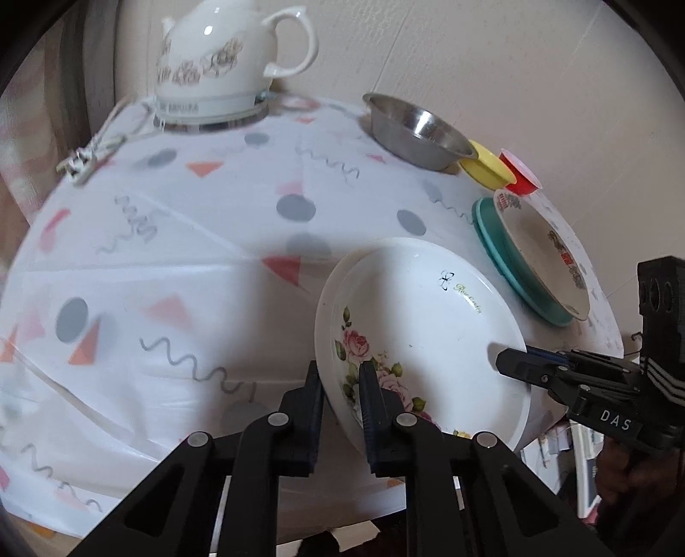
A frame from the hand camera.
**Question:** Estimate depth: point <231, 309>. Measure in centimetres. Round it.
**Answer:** 14 cm

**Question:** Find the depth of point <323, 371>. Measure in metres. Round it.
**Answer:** 0.11 m

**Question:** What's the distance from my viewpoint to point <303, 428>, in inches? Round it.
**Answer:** 3 in

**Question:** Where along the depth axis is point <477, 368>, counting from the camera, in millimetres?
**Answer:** 163 mm

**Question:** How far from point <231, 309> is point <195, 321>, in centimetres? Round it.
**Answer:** 2 cm

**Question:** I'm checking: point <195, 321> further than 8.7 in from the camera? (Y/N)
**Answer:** N

